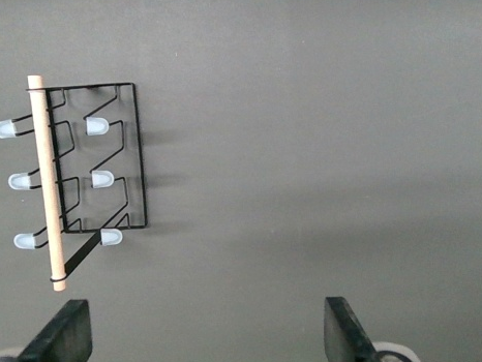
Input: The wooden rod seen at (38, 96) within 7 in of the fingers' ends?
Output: no
